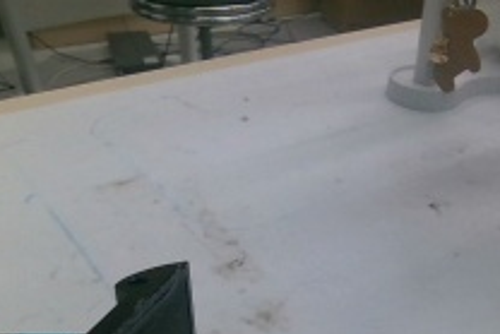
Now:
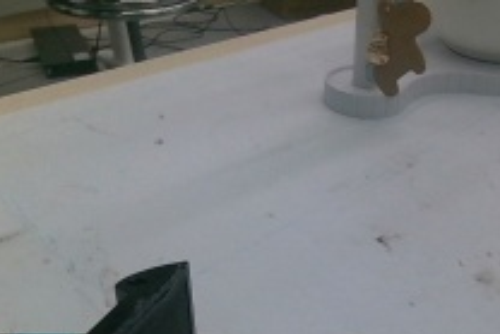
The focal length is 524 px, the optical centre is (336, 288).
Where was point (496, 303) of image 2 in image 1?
out of view
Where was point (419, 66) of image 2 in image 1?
[475, 65]
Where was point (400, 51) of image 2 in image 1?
[459, 52]
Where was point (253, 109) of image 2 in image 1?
[324, 98]
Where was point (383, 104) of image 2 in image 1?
[440, 99]
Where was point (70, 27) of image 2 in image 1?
[143, 33]
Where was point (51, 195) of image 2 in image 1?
[157, 154]
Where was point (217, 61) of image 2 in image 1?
[293, 57]
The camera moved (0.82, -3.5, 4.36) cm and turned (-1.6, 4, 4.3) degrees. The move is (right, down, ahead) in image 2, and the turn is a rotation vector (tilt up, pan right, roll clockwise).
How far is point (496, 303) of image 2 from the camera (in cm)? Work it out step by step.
Match in image 1: out of view, so can't triangulate
Depth by eye ≈ 22.7 cm
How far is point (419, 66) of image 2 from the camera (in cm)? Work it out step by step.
Match in image 1: (475, 65)
Lens distortion: small
With the camera's turn undone = (475, 65) rotated by (1.6, -4, -4.3) degrees = (421, 43)
Disparity in y = 43 - 66 = -23 px
Pixels from centre = 43 - 288 = -245 px
Depth = (focal length * move down - pixels from centre * move ahead) / disparity = (524 * (-3.5) - (-245) * 4.36) / (-23) = (-1834 - (-1068.2)) / (-23) = -765.8 / (-23) = 33.3 cm
